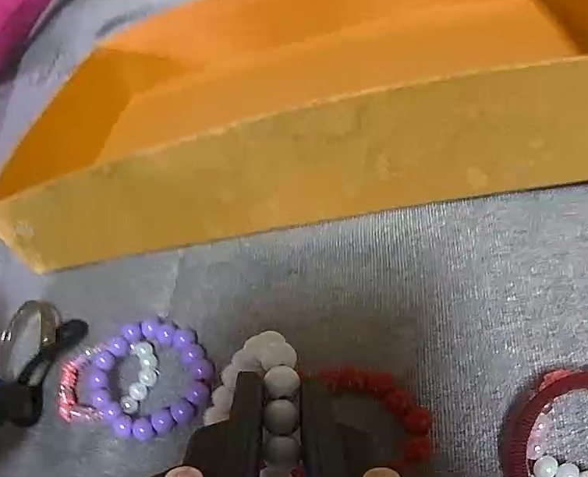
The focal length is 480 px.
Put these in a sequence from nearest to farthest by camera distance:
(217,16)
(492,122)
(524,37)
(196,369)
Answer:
1. (492,122)
2. (196,369)
3. (524,37)
4. (217,16)

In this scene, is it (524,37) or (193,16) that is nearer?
(524,37)

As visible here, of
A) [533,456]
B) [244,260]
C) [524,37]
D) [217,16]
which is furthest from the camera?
[217,16]

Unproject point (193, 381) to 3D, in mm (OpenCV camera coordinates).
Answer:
(-40, 57, 184)

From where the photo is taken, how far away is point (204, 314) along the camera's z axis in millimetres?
208

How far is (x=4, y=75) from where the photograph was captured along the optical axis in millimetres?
533

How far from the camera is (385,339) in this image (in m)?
0.171

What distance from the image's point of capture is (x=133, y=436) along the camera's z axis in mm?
181

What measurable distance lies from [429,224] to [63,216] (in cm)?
18.0

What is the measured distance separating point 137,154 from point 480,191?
0.473 ft

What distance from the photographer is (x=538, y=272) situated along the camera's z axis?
0.540 ft

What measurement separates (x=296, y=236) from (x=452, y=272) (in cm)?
7.3

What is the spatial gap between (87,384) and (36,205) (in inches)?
3.82

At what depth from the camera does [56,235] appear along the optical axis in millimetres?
243

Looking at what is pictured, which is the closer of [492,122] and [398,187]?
[492,122]

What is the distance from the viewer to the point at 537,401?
12.8cm

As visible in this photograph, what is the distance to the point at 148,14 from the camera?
52.9 centimetres

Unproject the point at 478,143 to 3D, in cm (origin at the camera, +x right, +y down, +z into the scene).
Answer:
(7.0, -3.6, 16.9)

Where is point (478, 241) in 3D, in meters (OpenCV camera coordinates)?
(0.074, 0.001, 0.183)

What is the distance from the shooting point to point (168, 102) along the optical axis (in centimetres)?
36.5

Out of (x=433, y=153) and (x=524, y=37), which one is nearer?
(x=433, y=153)

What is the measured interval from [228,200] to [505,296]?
12.2 centimetres

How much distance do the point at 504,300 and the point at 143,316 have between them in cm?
16.2
